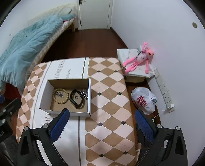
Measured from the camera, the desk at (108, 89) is 332 mm away.
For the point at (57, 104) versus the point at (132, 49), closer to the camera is the point at (57, 104).
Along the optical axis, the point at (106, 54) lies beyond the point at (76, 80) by 912 mm.
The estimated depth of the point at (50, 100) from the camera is 279 mm.
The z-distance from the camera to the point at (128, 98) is 319 mm.
